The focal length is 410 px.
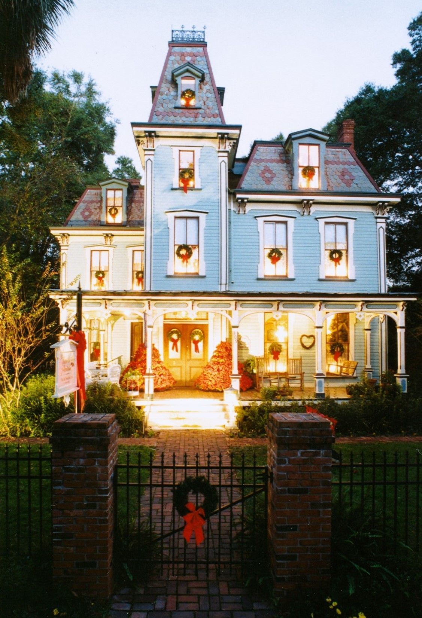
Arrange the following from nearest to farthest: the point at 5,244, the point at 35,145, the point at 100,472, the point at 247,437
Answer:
the point at 100,472
the point at 247,437
the point at 5,244
the point at 35,145

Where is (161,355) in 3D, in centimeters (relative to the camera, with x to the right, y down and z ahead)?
(-182, 172, 1502)

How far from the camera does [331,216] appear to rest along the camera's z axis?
15523 millimetres

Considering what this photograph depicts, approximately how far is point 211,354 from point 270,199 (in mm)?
6189

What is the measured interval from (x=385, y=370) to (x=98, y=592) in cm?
1317

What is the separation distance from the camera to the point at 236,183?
17328 mm

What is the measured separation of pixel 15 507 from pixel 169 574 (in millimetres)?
2976

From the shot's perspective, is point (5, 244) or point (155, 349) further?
point (5, 244)

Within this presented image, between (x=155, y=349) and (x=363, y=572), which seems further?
(x=155, y=349)

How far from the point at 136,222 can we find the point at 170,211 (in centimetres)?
353

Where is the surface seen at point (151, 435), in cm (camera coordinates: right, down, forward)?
(-157, 337, 1084)

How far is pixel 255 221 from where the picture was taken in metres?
15.4

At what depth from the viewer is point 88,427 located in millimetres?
3934

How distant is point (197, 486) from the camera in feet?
13.5

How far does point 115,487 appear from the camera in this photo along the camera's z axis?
13.9 feet

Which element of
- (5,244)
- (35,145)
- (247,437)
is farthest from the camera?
(35,145)

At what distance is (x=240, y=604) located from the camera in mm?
3916

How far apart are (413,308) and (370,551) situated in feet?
59.2

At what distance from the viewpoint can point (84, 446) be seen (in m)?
3.92

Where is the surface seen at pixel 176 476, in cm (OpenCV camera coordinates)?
(-61, 300, 732)

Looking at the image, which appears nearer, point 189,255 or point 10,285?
point 10,285

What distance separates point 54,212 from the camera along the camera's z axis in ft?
77.4

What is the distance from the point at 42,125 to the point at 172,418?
80.9 feet
